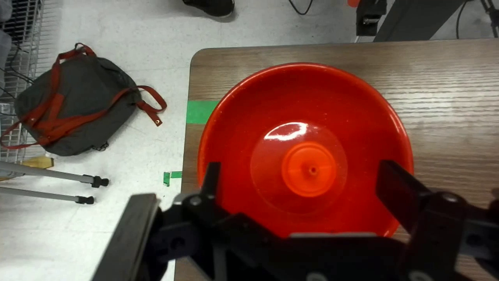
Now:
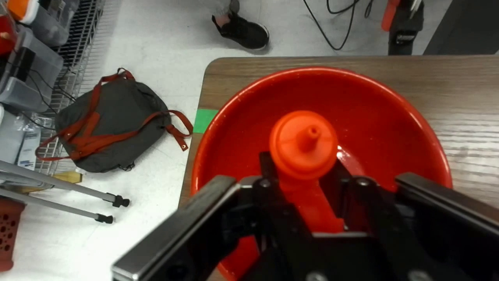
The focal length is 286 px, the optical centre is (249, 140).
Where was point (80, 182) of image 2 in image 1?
[52, 167]
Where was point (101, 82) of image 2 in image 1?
[59, 60]
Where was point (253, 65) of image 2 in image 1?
[237, 55]
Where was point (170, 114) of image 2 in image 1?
[140, 89]
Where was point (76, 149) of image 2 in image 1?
[43, 134]
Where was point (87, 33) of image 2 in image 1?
[34, 6]
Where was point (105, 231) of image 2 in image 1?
[88, 211]
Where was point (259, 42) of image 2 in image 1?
[224, 9]
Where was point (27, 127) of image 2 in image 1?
out of view
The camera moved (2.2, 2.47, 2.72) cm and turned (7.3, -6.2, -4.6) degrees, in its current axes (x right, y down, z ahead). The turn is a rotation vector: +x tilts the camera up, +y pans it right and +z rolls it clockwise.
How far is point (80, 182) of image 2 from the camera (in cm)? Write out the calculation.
Match in image 1: (52, 167)
Lens distortion: small
With the camera's turn undone = (52, 167) rotated by (-7.3, 6.2, 4.6) degrees = (89, 187)
Disparity in x = 89 - 80 = 9 px, too small to triangulate
Estimated depth ≈ 116.4 cm
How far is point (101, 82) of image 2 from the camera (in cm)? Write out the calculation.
Match in image 1: (59, 60)
Lens distortion: small
With the camera's turn undone = (59, 60) rotated by (-7.3, 6.2, 4.6) degrees = (110, 89)
Disparity in x = 110 - 101 = 9 px, too small to triangulate
Estimated depth ≈ 112.0 cm
